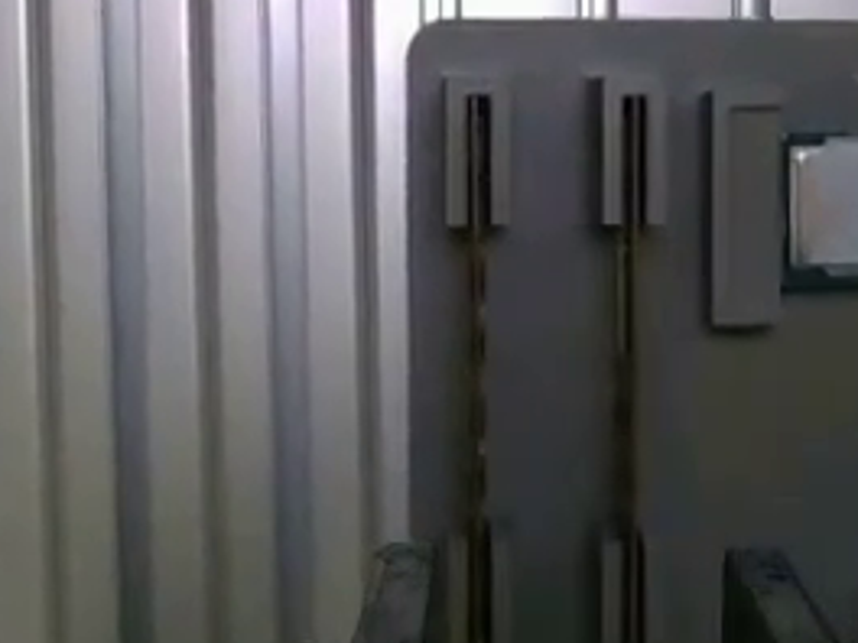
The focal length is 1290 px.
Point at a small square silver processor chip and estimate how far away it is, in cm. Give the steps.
Position in the image: (856, 186)
Endpoints: (854, 138), (854, 274)
Size in pixels = 274 - 138 = 136 px
Physical size: about 3.3 cm
Depth = focal length * physical size / size in pixels = 1290 * 3.3 / 136 = 31.3 cm
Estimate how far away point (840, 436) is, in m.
0.321
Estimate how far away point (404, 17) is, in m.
0.319
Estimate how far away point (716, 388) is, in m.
0.319
